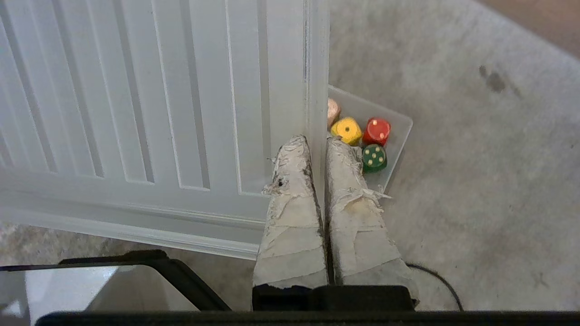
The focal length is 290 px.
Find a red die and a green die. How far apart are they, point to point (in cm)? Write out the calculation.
Red die: at (377, 130), depth ~ 59.6 cm
Green die: at (374, 157), depth ~ 58.6 cm
Difference across the image ~ 5.7 cm
Depth difference = 59.6 - 58.6 = 1.0 cm
Straight-line distance = sqrt(difference across the image**2 + depth difference**2) = sqrt(5.7**2 + 1.0**2) = 5.8 cm
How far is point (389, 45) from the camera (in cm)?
69.2
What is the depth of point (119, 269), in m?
0.373
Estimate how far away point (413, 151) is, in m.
0.632
